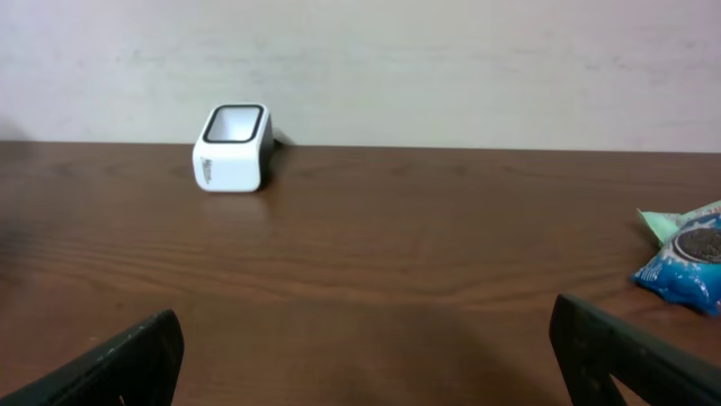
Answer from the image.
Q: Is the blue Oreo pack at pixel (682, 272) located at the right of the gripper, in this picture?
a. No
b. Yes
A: b. Yes
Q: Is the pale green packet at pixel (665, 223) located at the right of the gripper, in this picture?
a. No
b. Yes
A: b. Yes
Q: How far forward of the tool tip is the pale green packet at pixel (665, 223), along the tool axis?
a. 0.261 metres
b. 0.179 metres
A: a. 0.261 metres
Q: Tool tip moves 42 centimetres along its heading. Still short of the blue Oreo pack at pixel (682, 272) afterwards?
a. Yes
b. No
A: b. No
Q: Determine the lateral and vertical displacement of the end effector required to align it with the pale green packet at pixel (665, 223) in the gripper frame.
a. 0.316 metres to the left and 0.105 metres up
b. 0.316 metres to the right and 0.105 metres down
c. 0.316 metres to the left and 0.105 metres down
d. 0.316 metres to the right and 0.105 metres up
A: b. 0.316 metres to the right and 0.105 metres down
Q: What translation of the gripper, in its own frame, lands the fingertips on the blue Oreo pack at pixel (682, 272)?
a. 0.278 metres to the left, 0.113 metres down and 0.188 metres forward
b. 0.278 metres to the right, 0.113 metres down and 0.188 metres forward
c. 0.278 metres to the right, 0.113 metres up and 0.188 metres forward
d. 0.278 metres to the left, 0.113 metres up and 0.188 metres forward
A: b. 0.278 metres to the right, 0.113 metres down and 0.188 metres forward
